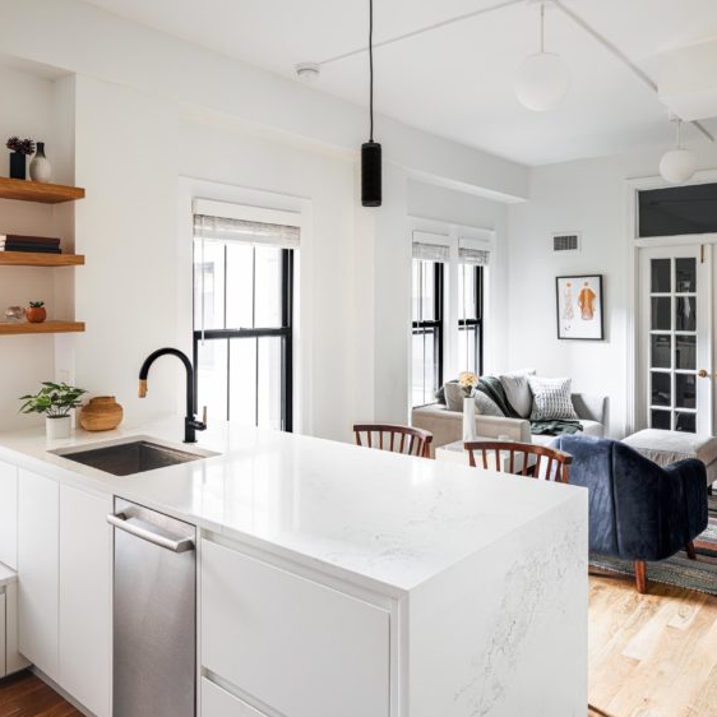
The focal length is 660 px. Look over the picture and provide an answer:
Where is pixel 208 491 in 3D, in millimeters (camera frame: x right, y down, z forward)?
(-432, 384, 1921)

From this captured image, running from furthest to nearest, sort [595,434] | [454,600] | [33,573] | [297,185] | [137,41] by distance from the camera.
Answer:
[595,434] > [297,185] > [137,41] > [33,573] > [454,600]

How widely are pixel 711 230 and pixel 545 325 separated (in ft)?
5.50

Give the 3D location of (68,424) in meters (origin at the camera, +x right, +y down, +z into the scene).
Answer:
(-1.20, 0.27, 2.76)

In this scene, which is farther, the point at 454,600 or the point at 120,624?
the point at 120,624

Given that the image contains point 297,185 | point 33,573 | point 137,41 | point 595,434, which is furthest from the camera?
point 595,434

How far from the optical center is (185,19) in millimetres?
3151

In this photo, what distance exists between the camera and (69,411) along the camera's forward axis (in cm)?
289

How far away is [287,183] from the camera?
13.8 feet

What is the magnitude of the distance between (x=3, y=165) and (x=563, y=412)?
4590mm

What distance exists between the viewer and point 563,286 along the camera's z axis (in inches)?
250

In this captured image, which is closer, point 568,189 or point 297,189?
point 297,189

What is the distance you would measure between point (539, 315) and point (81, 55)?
4770 mm

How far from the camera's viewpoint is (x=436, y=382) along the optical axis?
5.87 meters

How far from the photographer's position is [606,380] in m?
6.09

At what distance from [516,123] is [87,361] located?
3516 mm

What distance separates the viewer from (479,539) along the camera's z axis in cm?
152

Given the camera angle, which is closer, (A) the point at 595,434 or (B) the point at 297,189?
(B) the point at 297,189

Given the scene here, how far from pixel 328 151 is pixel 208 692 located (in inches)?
135

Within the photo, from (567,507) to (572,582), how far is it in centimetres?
21

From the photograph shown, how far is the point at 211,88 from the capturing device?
3.50 m

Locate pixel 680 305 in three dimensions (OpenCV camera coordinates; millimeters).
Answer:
(2808, -462, 5727)

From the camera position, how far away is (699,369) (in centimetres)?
563
